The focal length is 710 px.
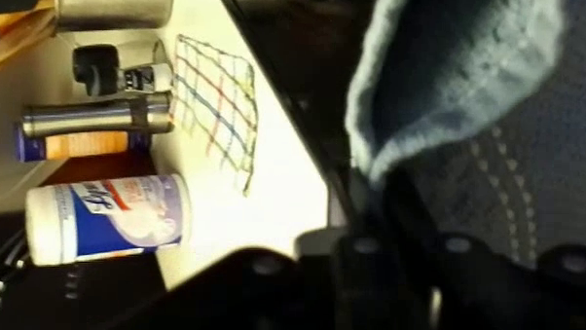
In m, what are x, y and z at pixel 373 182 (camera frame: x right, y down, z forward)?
(0.017, 0.004, 0.155)

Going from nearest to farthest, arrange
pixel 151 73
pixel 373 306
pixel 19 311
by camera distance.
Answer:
1. pixel 373 306
2. pixel 151 73
3. pixel 19 311

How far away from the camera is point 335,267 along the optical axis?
124 mm

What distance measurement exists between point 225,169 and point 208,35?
0.525 ft

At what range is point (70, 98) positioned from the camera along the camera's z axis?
1.063m

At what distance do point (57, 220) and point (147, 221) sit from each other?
115 mm

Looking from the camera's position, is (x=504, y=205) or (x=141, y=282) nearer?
(x=504, y=205)

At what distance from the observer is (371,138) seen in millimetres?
156

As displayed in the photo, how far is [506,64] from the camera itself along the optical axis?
14.5 centimetres

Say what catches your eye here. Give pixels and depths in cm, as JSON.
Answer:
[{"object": "dishcloth", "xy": [214, 103], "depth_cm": 83.8}]

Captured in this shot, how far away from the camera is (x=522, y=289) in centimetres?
11.0

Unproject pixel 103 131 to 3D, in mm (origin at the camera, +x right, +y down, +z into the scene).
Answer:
(-272, -48, 1006)

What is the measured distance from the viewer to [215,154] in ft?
2.778

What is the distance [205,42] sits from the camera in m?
0.850

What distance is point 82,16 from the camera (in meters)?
0.914

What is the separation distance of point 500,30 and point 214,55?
2.297 ft

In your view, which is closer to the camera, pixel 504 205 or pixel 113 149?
pixel 504 205

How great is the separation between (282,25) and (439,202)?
1.837ft
